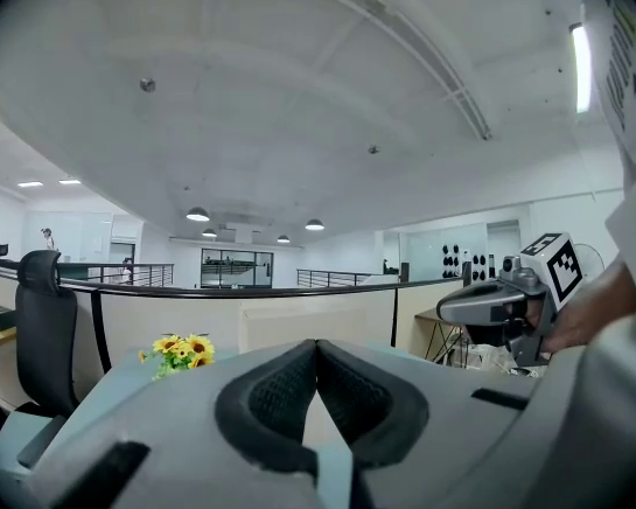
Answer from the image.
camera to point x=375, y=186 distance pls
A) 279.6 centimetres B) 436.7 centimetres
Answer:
B
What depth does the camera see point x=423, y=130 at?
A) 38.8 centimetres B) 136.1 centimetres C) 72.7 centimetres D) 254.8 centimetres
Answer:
D
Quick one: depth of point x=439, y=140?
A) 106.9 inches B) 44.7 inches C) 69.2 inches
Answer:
A
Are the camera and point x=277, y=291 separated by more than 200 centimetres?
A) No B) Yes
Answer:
A
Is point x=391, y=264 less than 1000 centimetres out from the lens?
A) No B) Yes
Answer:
B
